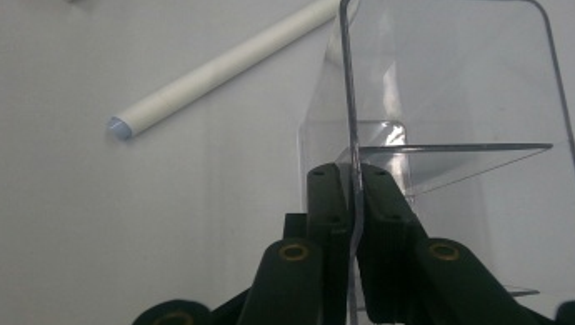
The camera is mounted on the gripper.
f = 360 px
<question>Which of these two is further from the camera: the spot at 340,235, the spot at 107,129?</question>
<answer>The spot at 107,129</answer>
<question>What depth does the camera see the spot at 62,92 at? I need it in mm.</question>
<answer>187 mm</answer>
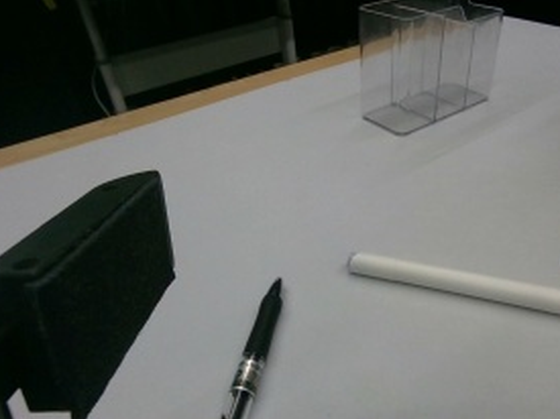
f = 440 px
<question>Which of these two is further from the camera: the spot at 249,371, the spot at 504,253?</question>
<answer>The spot at 504,253</answer>
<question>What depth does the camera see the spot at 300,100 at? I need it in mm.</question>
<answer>487 mm</answer>
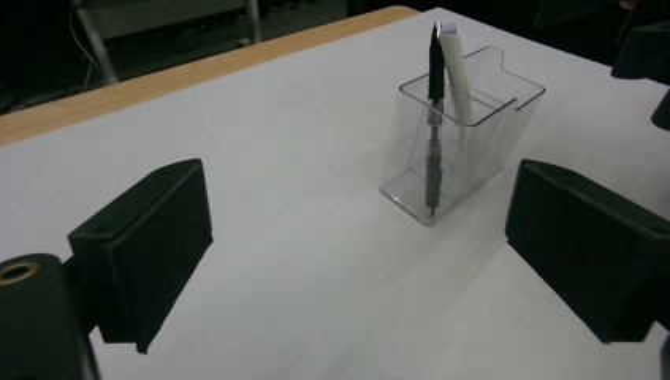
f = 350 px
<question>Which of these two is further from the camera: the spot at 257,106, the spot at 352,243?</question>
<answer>The spot at 257,106</answer>
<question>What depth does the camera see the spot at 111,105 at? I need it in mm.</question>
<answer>426 mm</answer>
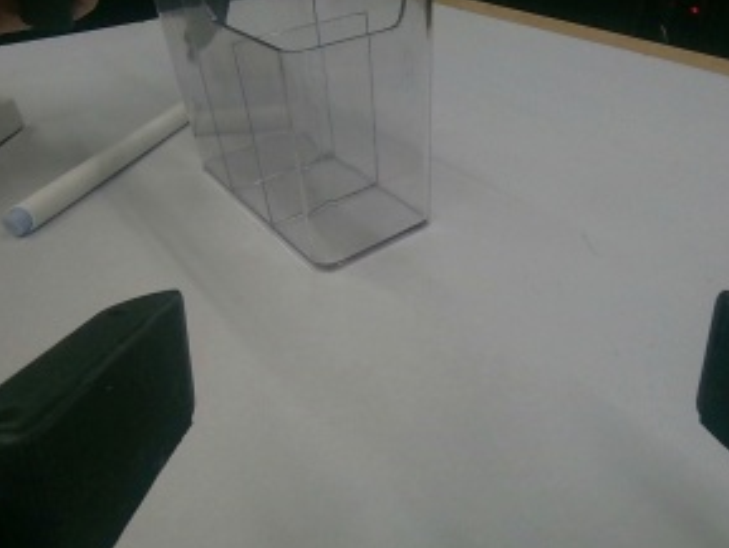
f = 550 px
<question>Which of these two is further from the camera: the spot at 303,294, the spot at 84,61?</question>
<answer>The spot at 84,61</answer>
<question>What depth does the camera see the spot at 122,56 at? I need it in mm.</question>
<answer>461 mm</answer>
